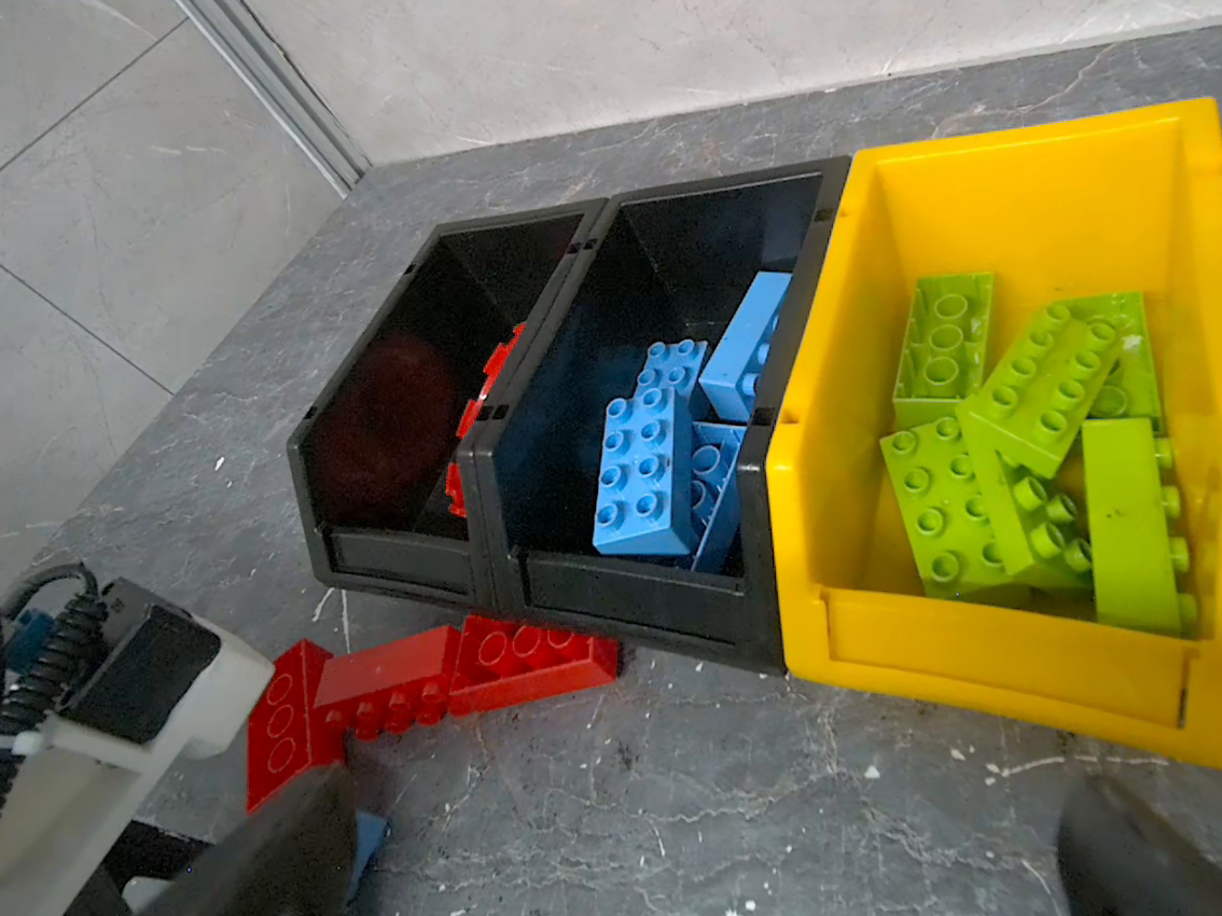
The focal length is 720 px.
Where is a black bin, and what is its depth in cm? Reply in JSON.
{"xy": [685, 239], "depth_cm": 33.6}
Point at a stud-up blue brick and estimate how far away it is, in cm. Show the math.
Position in the image: (728, 378)
Endpoints: (719, 417), (761, 272)
Apparent size = sqrt((761 - 719)**2 + (417 - 272)**2) = 151 px
True size ~ 6.8 cm
Depth = focal length * true size / apparent size = 720 * 6.8 / 151 = 32.4 cm
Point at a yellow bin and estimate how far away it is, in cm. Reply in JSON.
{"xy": [1102, 204], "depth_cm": 25.9}
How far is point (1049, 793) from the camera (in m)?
0.206
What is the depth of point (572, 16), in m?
0.566
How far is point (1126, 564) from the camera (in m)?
0.201
